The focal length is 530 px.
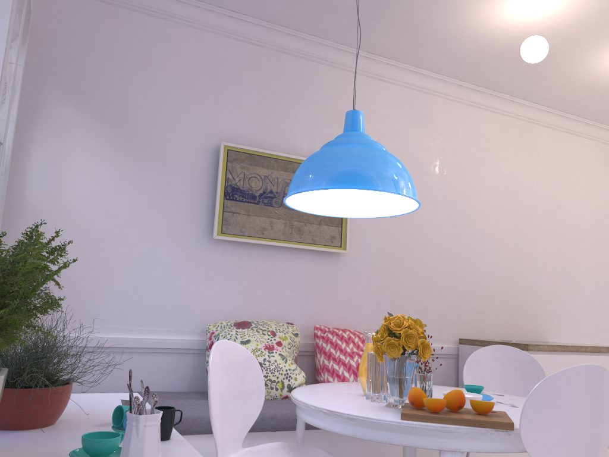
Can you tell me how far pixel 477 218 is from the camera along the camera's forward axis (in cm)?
435

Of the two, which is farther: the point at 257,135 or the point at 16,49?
the point at 257,135

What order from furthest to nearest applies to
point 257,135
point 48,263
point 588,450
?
1. point 257,135
2. point 48,263
3. point 588,450

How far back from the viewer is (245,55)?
3607mm

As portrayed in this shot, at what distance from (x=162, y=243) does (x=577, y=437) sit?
2385 mm

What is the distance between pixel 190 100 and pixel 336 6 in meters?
1.12

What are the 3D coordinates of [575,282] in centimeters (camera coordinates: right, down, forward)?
(245, 49, 477)

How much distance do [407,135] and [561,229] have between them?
5.95 feet

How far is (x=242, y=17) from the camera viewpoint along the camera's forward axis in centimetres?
356

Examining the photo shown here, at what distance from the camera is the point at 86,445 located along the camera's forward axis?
1.08 m

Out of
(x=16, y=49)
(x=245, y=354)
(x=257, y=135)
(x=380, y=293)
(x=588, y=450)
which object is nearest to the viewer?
(x=588, y=450)

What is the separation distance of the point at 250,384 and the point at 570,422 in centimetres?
112

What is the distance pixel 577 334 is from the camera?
4.69 metres

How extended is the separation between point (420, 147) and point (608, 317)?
8.25ft

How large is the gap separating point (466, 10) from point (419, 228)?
157cm

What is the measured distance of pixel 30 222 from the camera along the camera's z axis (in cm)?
290

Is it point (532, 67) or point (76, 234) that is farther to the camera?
point (532, 67)

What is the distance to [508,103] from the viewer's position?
464cm

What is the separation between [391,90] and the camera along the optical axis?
412 cm

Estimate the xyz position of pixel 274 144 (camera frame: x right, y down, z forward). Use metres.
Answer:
(-0.21, -0.58, 3.62)

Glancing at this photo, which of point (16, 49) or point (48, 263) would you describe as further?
point (48, 263)

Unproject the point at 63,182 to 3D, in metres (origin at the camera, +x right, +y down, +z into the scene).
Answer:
(-1.37, -0.26, 3.00)

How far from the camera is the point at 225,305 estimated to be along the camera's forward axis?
332 centimetres
